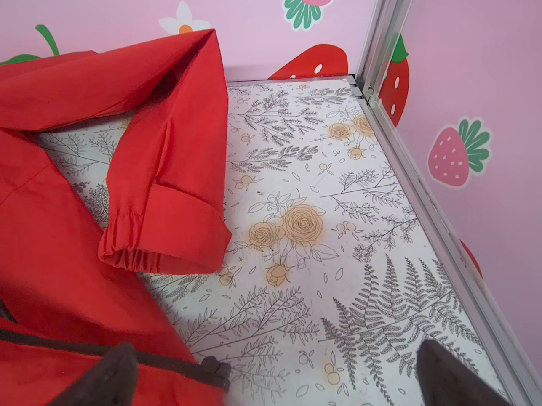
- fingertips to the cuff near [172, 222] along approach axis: 12.0 cm
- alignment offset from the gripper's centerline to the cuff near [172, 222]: 7.8 cm to the left / 2.1 cm down
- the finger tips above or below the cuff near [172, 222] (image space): below
